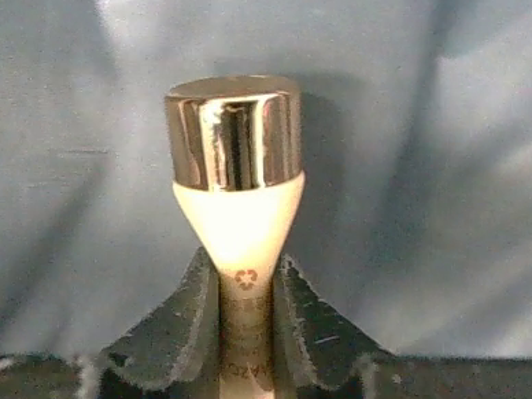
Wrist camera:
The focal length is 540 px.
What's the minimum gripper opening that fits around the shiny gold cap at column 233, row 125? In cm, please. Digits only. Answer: 2.9
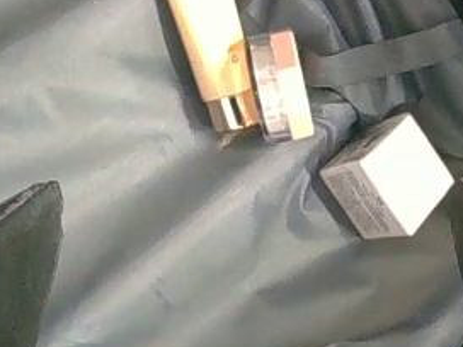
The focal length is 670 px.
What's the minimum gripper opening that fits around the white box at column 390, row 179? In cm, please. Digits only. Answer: 7.0
